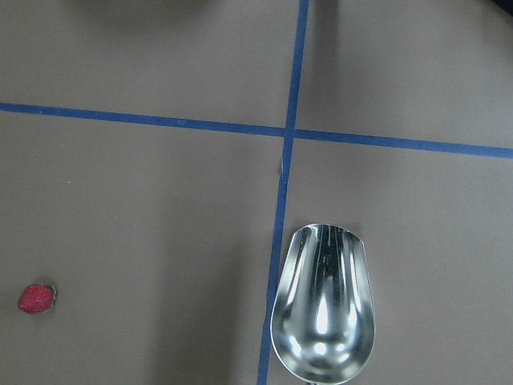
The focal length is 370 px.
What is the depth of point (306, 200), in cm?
39.6
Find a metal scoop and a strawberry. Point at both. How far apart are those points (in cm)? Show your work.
Metal scoop: pixel (323, 330), depth ≈ 36.4 cm
Strawberry: pixel (36, 300), depth ≈ 38.5 cm
Offset across the image ≈ 29.6 cm
Depth offset = 38.5 − 36.4 = 2.1 cm
Distance = √(offset across the image² + depth offset²) = √(29.6² + 2.1²) = 29.7 cm
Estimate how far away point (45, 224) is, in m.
0.418
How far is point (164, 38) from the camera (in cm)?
42.1
